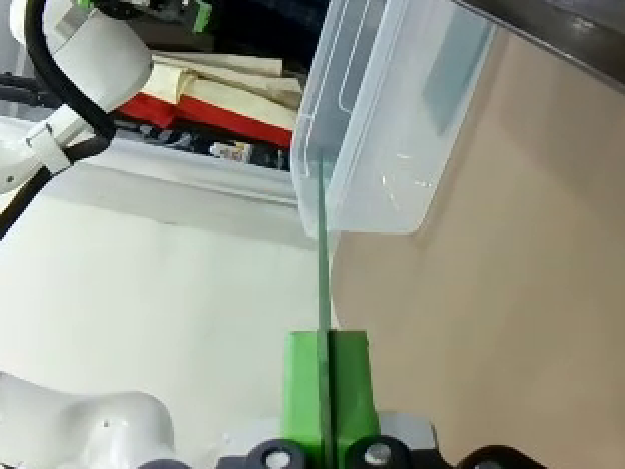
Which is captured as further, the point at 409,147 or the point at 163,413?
the point at 163,413

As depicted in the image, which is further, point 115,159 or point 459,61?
point 115,159

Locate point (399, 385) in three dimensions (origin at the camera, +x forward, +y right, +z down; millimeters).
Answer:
(645, 79, 138)

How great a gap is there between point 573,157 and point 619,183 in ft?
0.187

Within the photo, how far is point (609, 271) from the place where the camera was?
1.252 ft

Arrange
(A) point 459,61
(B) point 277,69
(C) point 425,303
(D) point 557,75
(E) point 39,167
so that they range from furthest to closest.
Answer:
1. (B) point 277,69
2. (E) point 39,167
3. (C) point 425,303
4. (A) point 459,61
5. (D) point 557,75

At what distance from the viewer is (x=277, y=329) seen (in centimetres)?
207.4

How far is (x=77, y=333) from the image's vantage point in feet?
6.469

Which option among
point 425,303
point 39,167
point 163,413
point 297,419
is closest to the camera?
point 297,419

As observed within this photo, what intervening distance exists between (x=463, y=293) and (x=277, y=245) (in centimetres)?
143.8

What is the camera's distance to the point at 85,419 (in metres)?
0.848

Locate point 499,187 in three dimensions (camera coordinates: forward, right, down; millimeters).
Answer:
(528, 140, -34)

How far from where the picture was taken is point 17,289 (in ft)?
6.226

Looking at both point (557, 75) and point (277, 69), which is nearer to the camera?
point (557, 75)

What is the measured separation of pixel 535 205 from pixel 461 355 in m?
0.136

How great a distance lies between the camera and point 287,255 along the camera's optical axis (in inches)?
78.45

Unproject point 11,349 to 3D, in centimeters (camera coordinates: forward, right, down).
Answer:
(196.4, -87.4, 34.7)

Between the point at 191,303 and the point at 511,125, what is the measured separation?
1574 mm

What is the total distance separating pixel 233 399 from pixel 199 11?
173.7 cm

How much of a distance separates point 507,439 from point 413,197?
0.812ft

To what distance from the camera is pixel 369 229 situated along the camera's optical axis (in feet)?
2.092

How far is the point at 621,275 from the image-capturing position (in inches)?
14.63

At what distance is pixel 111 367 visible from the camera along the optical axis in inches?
79.86
